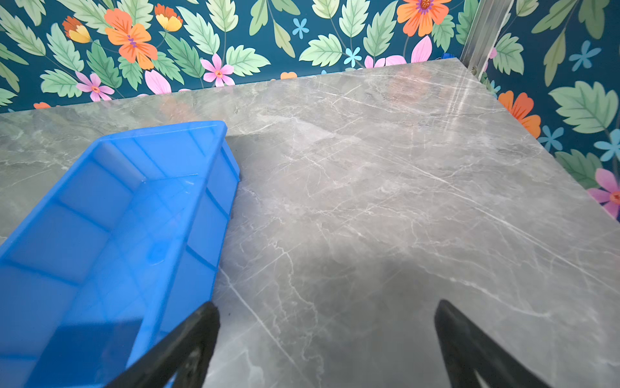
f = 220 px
<question>I'd like to know the distance between point x=74, y=358 and point x=214, y=250. Answer in m.</question>
<answer>0.11 m</answer>
<question>depth of point x=408, y=286
Answer in m.</question>
<answer>0.17 m</answer>
<question>Looking at this photo, would you say point x=530, y=158 is nearer to the camera than point x=250, y=276? Write 1 for yes and 0 for no.</question>
<answer>0</answer>
<question>Estimate depth: point x=379, y=208. Answer in m.</question>
<answer>0.21 m</answer>
<question>Depth of point x=214, y=250 from the viewer (m)?</question>
<answer>0.18 m</answer>
